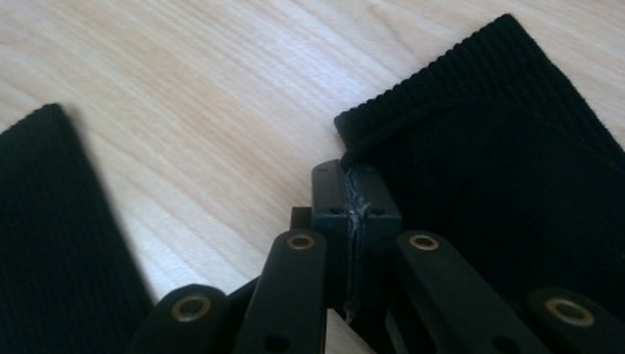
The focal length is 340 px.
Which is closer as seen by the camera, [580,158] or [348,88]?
[580,158]

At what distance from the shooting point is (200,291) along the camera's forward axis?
61mm

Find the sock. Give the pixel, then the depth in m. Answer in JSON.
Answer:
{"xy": [484, 144], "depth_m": 0.093}

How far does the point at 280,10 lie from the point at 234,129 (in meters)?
0.053

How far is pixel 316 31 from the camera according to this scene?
13.0cm

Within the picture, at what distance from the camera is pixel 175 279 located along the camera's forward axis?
117 mm

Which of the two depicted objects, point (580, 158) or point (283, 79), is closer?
point (580, 158)

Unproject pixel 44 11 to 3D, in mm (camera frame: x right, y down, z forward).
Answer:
(-121, -75, 148)

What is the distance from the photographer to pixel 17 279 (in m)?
0.119

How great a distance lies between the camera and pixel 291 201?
0.118 m

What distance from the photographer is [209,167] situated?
4.88 inches

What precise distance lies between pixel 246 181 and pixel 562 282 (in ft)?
0.320

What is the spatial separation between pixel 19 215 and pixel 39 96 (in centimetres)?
5.1

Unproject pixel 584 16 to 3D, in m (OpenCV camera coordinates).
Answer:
(0.096, -0.057, 0.119)

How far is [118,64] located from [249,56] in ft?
0.186

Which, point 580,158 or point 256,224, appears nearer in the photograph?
point 580,158

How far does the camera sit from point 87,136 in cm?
13.3

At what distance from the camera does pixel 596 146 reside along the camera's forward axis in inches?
3.53
